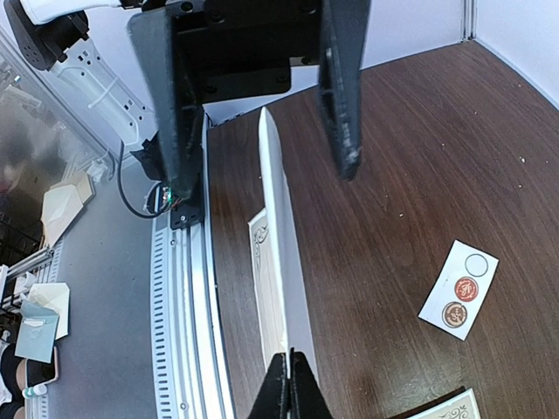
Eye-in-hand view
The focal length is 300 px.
[request] Do I correct left or right to get aligned with the paper at pixel (452, 305)?
Options: left | right
[reply] right
[request] gripper pushed 25 cm where it points... still short of the paper at pixel (452, 305)?
Options: No | Yes
[reply] No
